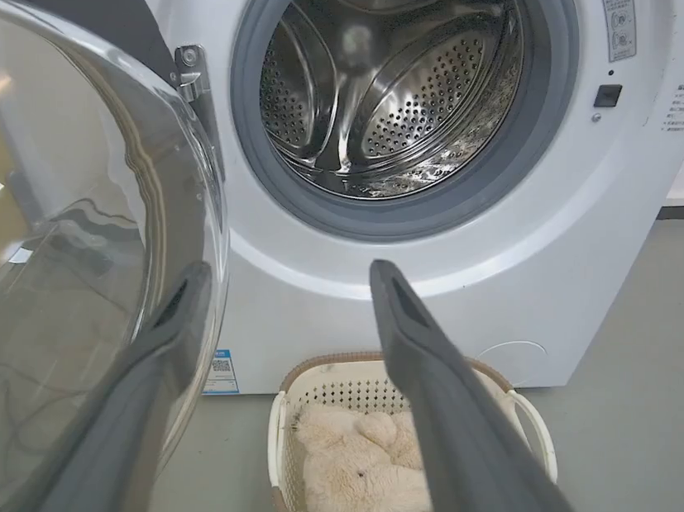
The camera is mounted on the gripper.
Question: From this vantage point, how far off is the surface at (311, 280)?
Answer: Approximately 0.536 meters

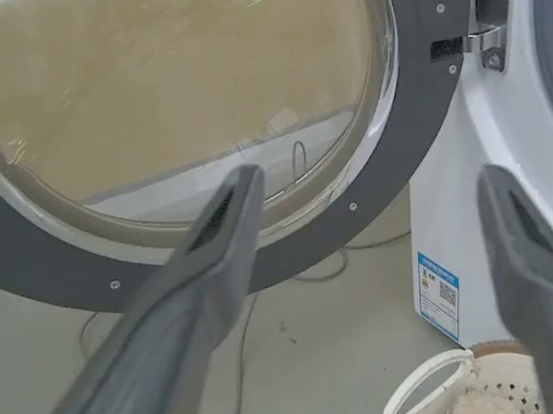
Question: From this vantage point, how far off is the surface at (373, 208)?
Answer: Approximately 0.490 meters

